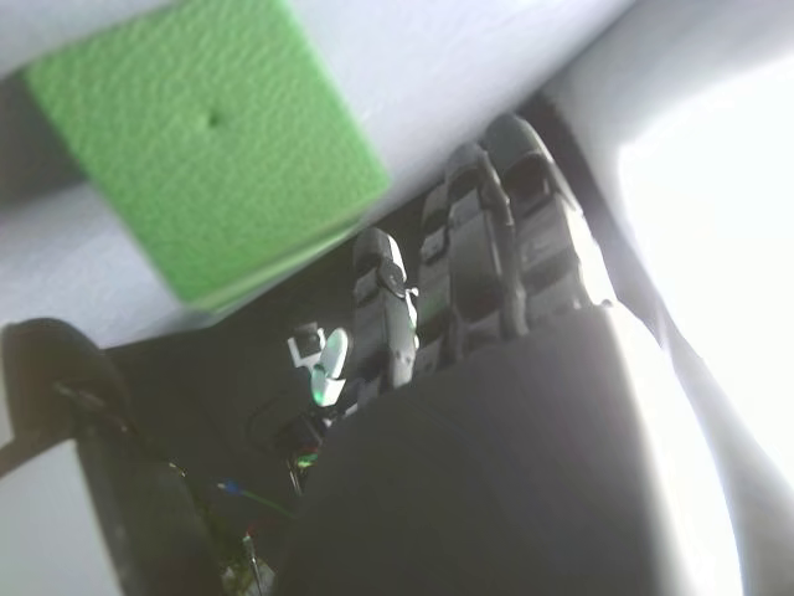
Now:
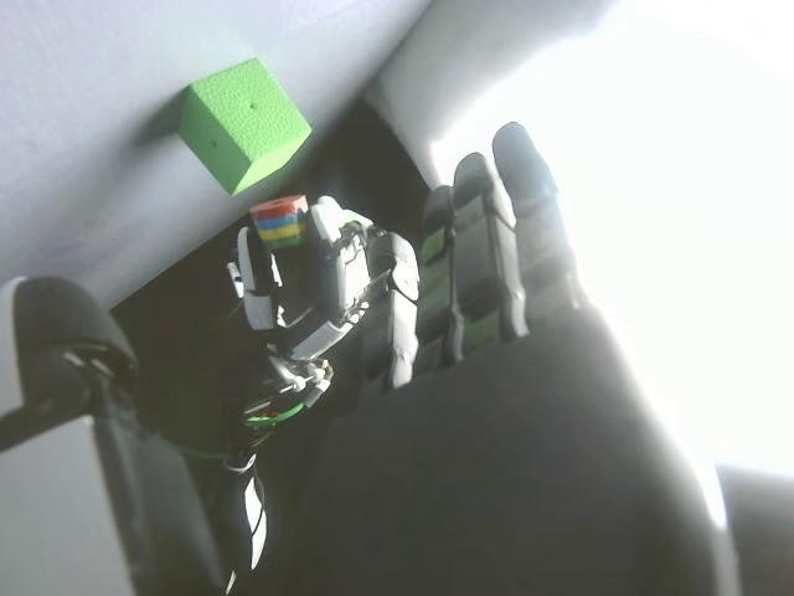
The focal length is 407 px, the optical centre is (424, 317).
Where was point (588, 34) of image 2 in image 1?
out of view
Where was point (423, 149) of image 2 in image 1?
[609, 154]
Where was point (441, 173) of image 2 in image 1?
[625, 182]
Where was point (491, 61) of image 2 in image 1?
[738, 49]
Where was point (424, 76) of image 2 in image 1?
[632, 67]
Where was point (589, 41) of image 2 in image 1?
out of view
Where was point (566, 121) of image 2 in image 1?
out of view
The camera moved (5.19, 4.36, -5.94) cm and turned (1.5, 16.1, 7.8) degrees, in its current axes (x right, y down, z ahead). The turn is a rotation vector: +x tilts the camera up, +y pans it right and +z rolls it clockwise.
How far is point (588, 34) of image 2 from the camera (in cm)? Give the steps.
Same point in image 1: out of view, so can't triangulate
Depth ≈ 37.9 cm
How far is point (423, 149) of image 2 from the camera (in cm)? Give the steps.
Same point in image 1: (609, 154)
Lens distortion: small
Without the rotation = (609, 154) rotated by (-1.5, -16.1, -7.8) degrees = (462, 163)
Disparity in x = 462 − 423 = 39 px
Pixels from centre = 462 − 424 = 38 px
Depth = (focal length × move right − pixels from centre × move ahead) ÷ disparity = (407 × 5.19 − 38 × (-5.94)) ÷ 39 = (2112.33 − (-225.72)) ÷ 39 = 2338.05 ÷ 39 = 60.0 cm
